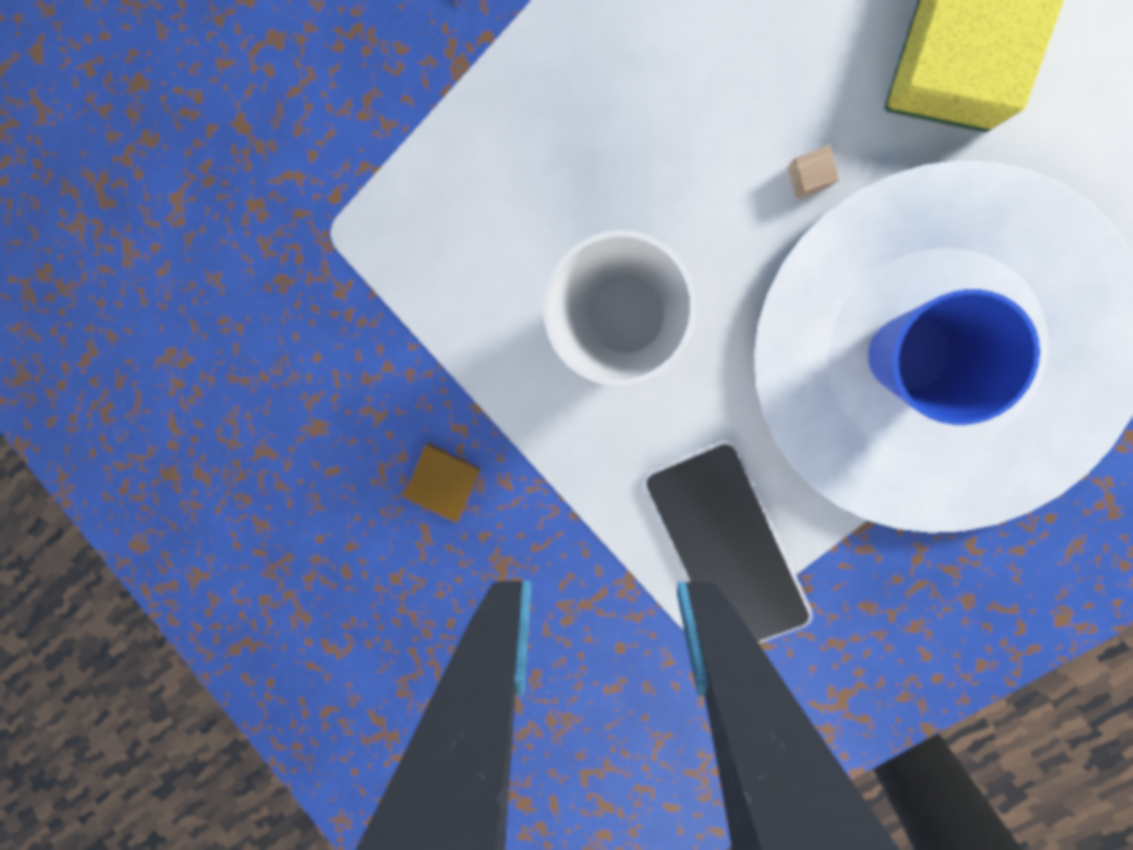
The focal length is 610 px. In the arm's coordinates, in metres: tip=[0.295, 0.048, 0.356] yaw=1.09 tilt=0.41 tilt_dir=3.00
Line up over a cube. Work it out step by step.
Cube: pixel (813, 172)
Spot straight below the gripper: (636, 417)
Gap right in the picture ≈ 0.110 m
Gap up in the picture ≈ 0.166 m
Picture right, in the arm's axes = (cos(yaw), sin(yaw)) = (cos(1.09), sin(1.09)) = (0.462, 0.887)
Picture up, in the arm's axes = (-sin(yaw), cos(yaw)) = (-0.887, 0.462)
Move = gap right × picture right + gap up × picture up = 0.110 × (0.462, 0.887) + 0.166 × (-0.887, 0.462) = (-0.096, 0.174) m
Target = tip + move = (0.295, 0.048) + (-0.096, 0.174) = (0.199, 0.222) m
Distance to move = √((-0.096)² + 0.174²) = 0.199 m
Lined up to begin with (within 0.02 m)? 0.199 ≥ 0.02, so no
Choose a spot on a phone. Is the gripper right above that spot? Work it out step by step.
Phone: pixel (728, 537)
Spot straight below the gripper: (636, 417)
Gap right in the picture ≈ 0.070 m
Gap up in the picture ≈ -0.086 m
Picture right, in the arm's axes = (cos(yaw), sin(yaw)) = (cos(1.09), sin(1.09)) = (0.462, 0.887)
Picture up, in the arm's axes = (-sin(yaw), cos(yaw)) = (-0.887, 0.462)
Move = gap right × picture right + gap up × picture up = 0.070 × (0.462, 0.887) + (-0.086) × (-0.887, 0.462) = (0.109, 0.022) m
Target = tip + move = (0.295, 0.048) + (0.109, 0.022) = (0.404, 0.070) m
Distance to move = √(0.109² + 0.022²) = 0.111 m
Lined up (within 0.02 m)? 0.111 ≥ 0.02, so no
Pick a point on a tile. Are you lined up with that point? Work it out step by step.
Tile: pixel (441, 482)
Spot straight below the gripper: (636, 417)
Gap right in the picture ≈ -0.151 m
Gap up in the picture ≈ -0.055 m
Picture right, in the arm's axes = (cos(yaw), sin(yaw)) = (cos(1.09), sin(1.09)) = (0.462, 0.887)
Picture up, in the arm's axes = (-sin(yaw), cos(yaw)) = (-0.887, 0.462)
Move = gap right × picture right + gap up × picture up = -0.151 × (0.462, 0.887) + (-0.055) × (-0.887, 0.462) = (-0.021, -0.159) m
Target = tip + move = (0.295, 0.048) + (-0.021, -0.159) = (0.274, -0.111) m
Distance to move = √((-0.021)² + (-0.159)²) = 0.160 m
Lined up (within 0.02 m)? 0.160 ≥ 0.02, so no
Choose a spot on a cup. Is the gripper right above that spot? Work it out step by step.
Cup: pixel (958, 356)
Spot straight below the gripper: (636, 417)
Gap right in the picture ≈ 0.211 m
Gap up in the picture ≈ 0.048 m
Picture right, in the arm's axes = (cos(yaw), sin(yaw)) = (cos(1.09), sin(1.09)) = (0.462, 0.887)
Picture up, in the arm's axes = (-sin(yaw), cos(yaw)) = (-0.887, 0.462)
Move = gap right × picture right + gap up × picture up = 0.211 × (0.462, 0.887) + 0.048 × (-0.887, 0.462) = (0.055, 0.209) m
Target = tip + move = (0.295, 0.048) + (0.055, 0.209) = (0.350, 0.257) m
Distance to move = √(0.055² + 0.209²) = 0.216 m
Lined up (within 0.02 m)? 0.216 ≥ 0.02, so no
